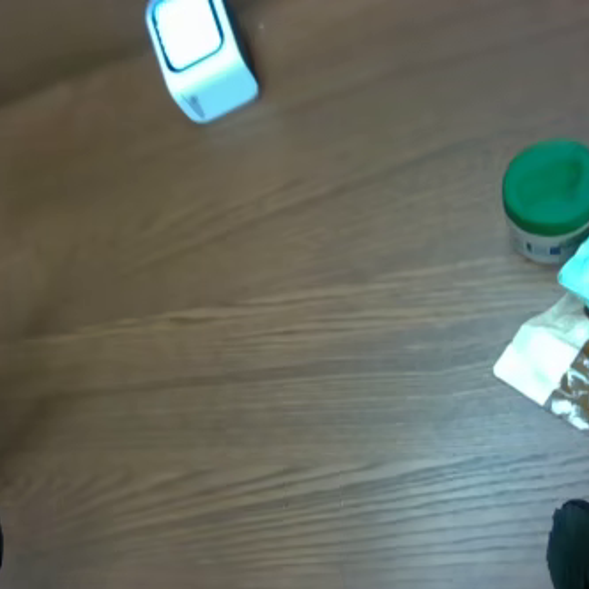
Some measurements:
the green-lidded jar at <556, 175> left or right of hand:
right
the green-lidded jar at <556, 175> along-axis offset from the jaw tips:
12.9 in
